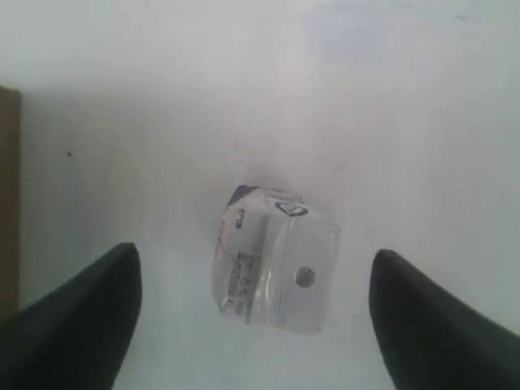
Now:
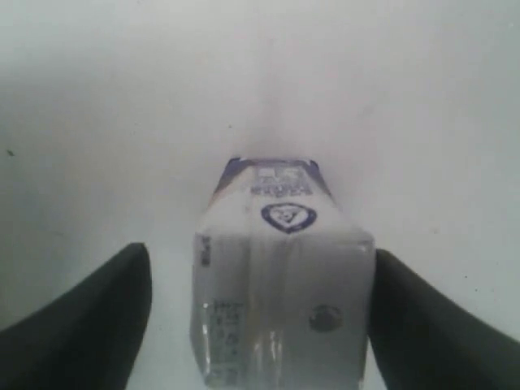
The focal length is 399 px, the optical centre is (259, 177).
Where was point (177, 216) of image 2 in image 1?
[189, 224]
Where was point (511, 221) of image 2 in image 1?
[442, 268]
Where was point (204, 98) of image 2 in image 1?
[226, 138]
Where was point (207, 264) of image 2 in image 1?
[239, 227]
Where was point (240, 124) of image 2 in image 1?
[250, 161]
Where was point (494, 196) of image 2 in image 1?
[431, 246]
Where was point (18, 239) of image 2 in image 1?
[57, 223]
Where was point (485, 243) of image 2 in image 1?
hidden
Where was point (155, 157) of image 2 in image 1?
[181, 175]
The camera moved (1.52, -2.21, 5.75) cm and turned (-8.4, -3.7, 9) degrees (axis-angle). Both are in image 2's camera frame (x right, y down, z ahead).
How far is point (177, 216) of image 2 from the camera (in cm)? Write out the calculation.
Match in image 1: (189, 224)
Lens distortion: small
With the camera's turn undone = (189, 224) rotated by (8.4, 3.7, -9) degrees = (219, 174)
Parallax in x = 219 - 177 = 42 px
Pixels from centre = 219 - 259 = -40 px
Depth = (focal length * move right - pixels from centre * move ahead) / parallax = (399 * 1.52 - (-40) * 5.75) / 42 = (606.48 - (-230)) / 42 = 836.48 / 42 = 19.9 cm
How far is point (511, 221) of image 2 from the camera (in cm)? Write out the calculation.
Match in image 1: (442, 268)
Lens distortion: small
With the camera's turn undone = (442, 268) rotated by (8.4, 3.7, -9) degrees = (478, 178)
Parallax in y = 178 - 221 = -43 px
Pixels from centre = 178 - 177 = 1 px
Depth = (focal length * move down - pixels from centre * move ahead) / parallax = (399 * (-2.21) - 1 * 5.75) / (-43) = (-881.79 - 5.75) / (-43) = -887.54 / (-43) = 20.6 cm
